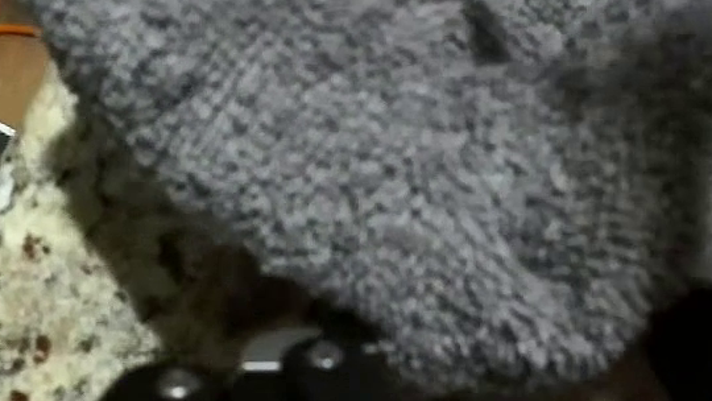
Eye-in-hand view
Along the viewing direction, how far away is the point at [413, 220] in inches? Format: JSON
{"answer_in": 5.3}

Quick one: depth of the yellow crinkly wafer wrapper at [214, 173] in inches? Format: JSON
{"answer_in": null}

